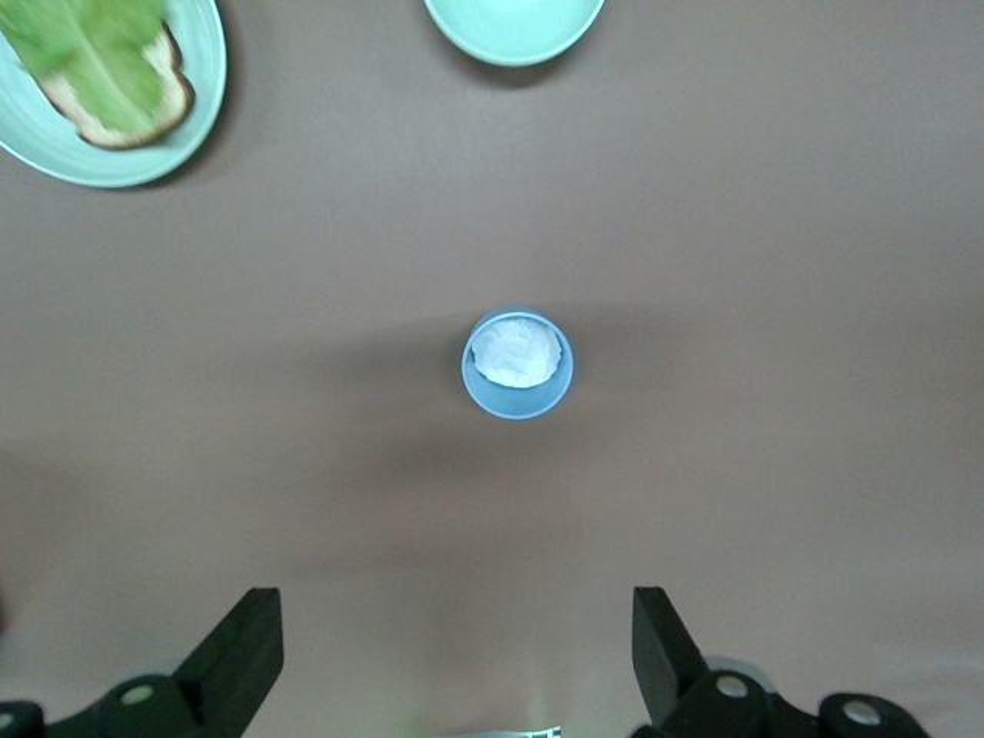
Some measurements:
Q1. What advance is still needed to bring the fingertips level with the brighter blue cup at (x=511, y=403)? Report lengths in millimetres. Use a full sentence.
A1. The gripper's remaining advance to be level with the brighter blue cup at (x=511, y=403) is 323 millimetres.

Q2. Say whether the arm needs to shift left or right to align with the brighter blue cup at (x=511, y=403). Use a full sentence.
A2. The brighter blue cup at (x=511, y=403) lies to the gripper's right.

